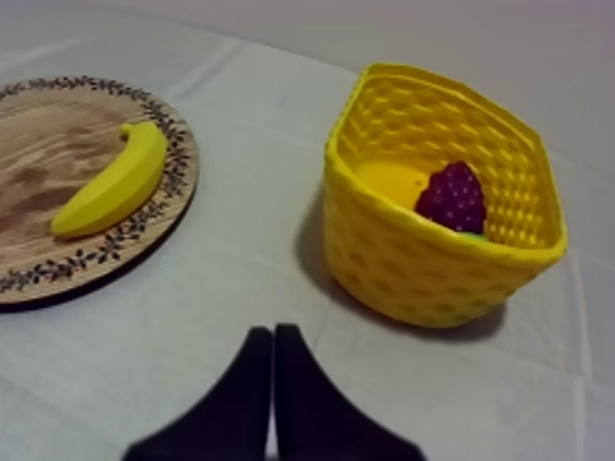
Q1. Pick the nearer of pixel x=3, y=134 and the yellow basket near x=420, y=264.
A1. The yellow basket near x=420, y=264.

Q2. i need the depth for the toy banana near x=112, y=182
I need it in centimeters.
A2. 32 cm.

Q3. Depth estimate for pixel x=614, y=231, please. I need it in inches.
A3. 20 in.

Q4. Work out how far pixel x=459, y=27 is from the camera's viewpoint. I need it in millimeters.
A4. 558 mm.

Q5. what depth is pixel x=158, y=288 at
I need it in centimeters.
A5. 31 cm.

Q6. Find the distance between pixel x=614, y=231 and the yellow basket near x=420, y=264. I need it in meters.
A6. 0.38 m.

